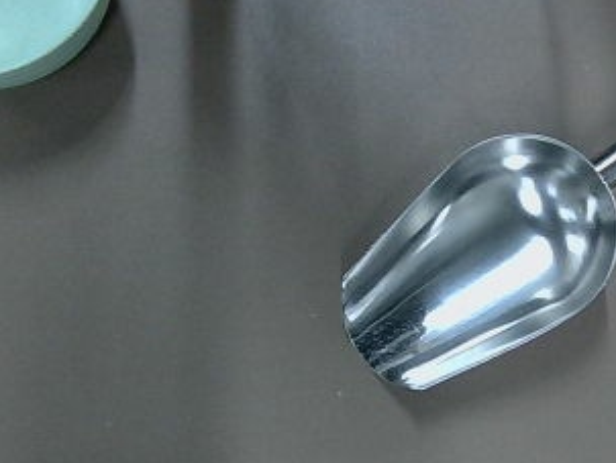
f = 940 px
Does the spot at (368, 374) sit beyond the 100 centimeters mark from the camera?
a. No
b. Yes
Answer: a
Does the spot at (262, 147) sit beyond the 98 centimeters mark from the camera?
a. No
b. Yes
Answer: a
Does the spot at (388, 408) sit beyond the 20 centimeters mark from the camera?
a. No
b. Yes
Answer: b
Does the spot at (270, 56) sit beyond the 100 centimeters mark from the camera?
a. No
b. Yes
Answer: a
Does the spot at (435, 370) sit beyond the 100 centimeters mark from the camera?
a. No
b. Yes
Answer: a
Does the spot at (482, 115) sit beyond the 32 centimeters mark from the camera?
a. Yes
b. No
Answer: a
